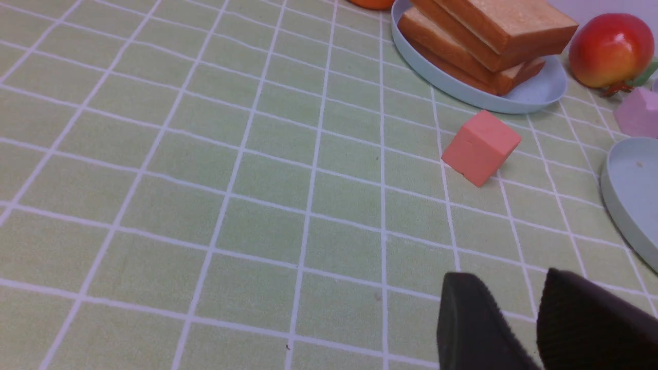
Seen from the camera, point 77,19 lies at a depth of 35cm.
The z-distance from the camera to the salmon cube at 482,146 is 33cm.
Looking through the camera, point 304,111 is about 35cm away.
